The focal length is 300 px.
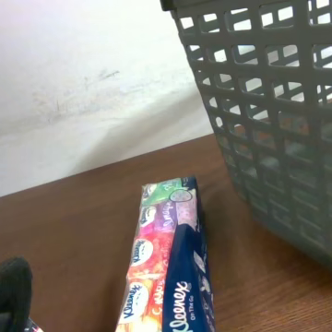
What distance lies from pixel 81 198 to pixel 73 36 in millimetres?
275

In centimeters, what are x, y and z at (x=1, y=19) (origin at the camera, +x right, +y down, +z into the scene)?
(-25.7, -23.1, 51.2)

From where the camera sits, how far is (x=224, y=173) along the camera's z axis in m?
0.477

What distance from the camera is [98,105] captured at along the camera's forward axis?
0.584 m

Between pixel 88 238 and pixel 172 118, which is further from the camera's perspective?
pixel 172 118

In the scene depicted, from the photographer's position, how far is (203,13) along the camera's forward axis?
195 millimetres

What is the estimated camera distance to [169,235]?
29.7 centimetres

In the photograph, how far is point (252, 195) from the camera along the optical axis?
30.7cm

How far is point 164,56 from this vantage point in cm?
55.3

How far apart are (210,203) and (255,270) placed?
13.8cm

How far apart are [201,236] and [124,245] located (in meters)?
0.124

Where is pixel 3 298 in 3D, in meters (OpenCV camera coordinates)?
(-0.044, 0.036, 0.088)

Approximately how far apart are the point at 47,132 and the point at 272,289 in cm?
49.3

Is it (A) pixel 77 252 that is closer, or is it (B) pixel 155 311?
(B) pixel 155 311

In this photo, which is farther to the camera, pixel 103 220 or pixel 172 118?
pixel 172 118

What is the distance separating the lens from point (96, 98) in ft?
1.900

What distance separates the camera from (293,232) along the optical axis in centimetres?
27.5
